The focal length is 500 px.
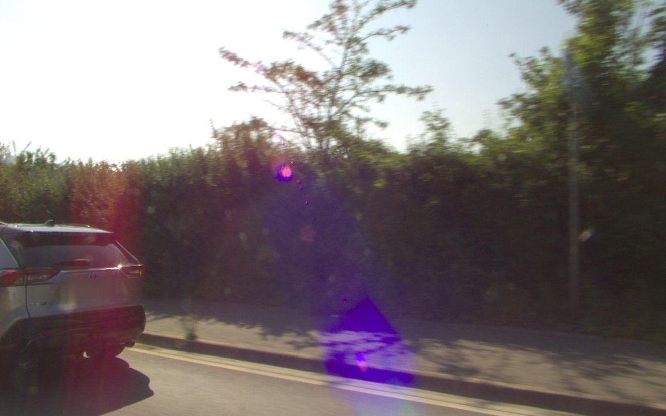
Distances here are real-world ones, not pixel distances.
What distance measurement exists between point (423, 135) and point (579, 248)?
2.94 meters

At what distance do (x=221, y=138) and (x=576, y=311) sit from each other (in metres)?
7.17

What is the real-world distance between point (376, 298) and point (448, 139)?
2825mm

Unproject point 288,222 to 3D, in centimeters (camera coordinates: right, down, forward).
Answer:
(-86, 26, 943)

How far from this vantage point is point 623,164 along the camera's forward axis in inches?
274

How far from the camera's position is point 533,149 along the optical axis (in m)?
7.83

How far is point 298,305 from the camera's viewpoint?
28.8 feet

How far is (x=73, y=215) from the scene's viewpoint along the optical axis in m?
12.9

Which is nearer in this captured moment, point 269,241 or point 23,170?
point 269,241

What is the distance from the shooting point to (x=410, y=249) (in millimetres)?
8233

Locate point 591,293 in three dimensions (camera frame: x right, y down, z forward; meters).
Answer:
(3.58, 1.14, 6.95)

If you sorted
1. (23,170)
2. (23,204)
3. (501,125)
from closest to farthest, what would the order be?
(501,125) → (23,204) → (23,170)

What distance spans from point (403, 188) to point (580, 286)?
300 cm

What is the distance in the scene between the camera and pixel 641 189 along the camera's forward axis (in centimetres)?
662

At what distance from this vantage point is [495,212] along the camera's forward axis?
7.71 metres

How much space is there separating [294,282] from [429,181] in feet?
10.3

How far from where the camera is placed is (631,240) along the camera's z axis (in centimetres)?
692

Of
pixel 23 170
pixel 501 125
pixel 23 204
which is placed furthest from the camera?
pixel 23 170

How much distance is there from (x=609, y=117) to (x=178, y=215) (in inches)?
331

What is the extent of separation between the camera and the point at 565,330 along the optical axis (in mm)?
6629

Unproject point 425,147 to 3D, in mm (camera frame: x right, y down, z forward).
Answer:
(1581, -990, 8624)

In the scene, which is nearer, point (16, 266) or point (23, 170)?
point (16, 266)
